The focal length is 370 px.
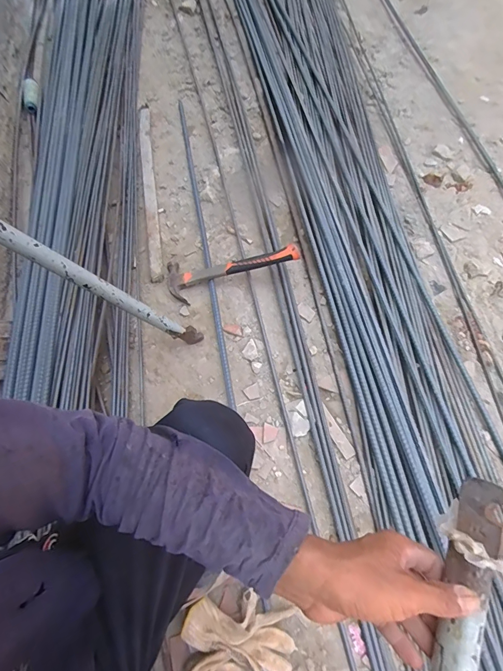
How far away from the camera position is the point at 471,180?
1159mm

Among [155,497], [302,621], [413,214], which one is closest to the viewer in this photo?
[155,497]

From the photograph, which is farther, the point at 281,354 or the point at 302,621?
the point at 281,354

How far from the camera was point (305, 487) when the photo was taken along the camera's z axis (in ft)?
2.479

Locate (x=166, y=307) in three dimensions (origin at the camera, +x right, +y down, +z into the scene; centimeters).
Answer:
(-21.6, -7.1, 93.6)

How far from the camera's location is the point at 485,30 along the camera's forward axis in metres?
1.563

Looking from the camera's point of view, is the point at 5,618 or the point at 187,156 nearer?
the point at 5,618

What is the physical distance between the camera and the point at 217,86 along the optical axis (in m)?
1.388

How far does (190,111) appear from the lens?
130.8 centimetres

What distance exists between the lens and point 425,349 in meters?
0.879

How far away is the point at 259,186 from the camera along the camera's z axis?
3.656 ft

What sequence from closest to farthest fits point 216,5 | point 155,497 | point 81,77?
point 155,497, point 81,77, point 216,5

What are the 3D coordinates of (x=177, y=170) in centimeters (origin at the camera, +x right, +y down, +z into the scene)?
(-22.8, -50.7, 114.4)

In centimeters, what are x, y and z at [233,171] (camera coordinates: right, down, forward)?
(-5.5, -50.1, 114.1)

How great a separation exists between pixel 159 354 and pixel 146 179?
0.579m

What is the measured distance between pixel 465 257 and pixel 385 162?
411 millimetres

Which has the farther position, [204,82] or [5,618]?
[204,82]

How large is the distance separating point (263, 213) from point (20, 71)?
1.195 m

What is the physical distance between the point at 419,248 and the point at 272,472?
70.3 cm

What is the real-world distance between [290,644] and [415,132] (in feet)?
4.714

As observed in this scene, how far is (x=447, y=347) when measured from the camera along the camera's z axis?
2.918 ft

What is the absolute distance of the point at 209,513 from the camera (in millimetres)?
299

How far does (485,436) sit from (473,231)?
0.584 m
